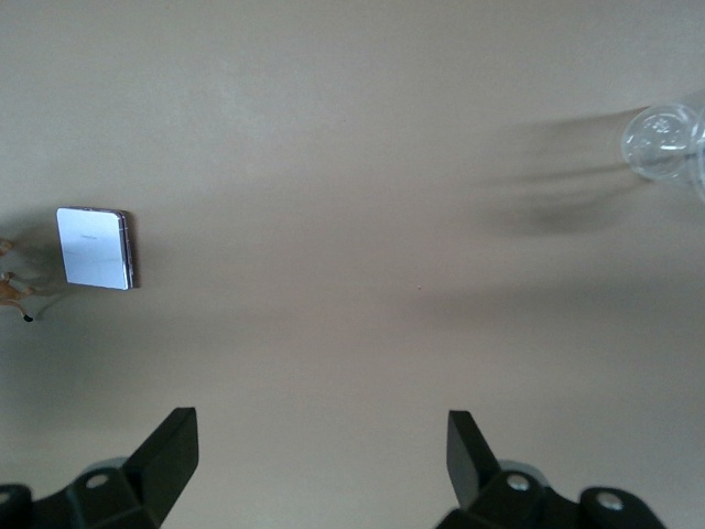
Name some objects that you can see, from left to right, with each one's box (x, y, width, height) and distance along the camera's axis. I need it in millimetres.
brown animal figurine: [0, 240, 34, 82]; 494 mm
clear glass: [621, 90, 84, 109]; 369 mm

